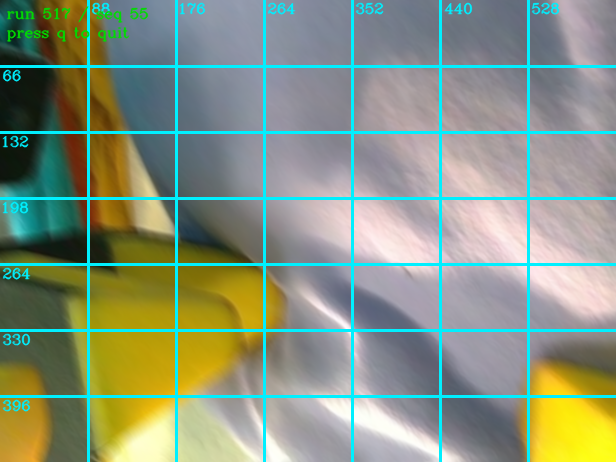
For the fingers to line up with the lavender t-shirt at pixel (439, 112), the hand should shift 2.8 cm right.
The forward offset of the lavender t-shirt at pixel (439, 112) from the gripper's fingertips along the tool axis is 3.2 cm.
